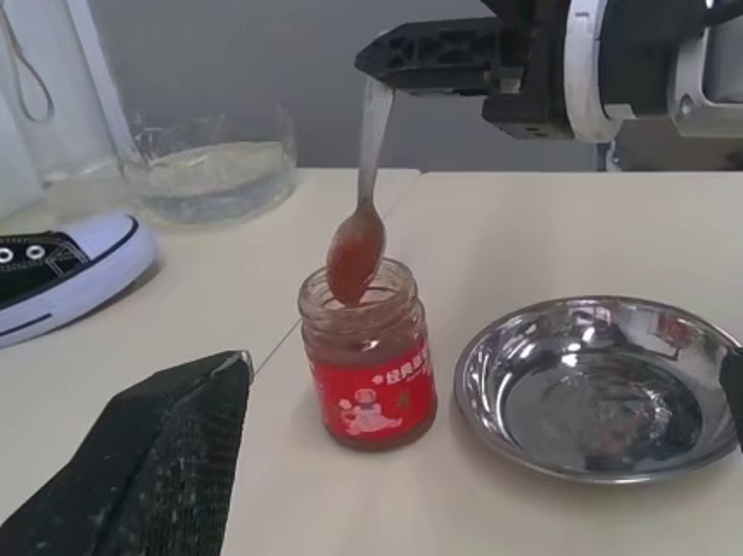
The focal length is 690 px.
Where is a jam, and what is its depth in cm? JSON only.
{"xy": [368, 346], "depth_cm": 28.9}
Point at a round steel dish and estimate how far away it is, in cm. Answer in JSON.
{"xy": [591, 389], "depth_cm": 34.0}
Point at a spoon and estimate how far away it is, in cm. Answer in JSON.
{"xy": [356, 246], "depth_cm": 27.9}
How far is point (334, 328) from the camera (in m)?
0.28
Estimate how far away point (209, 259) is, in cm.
54.2
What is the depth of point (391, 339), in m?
0.29
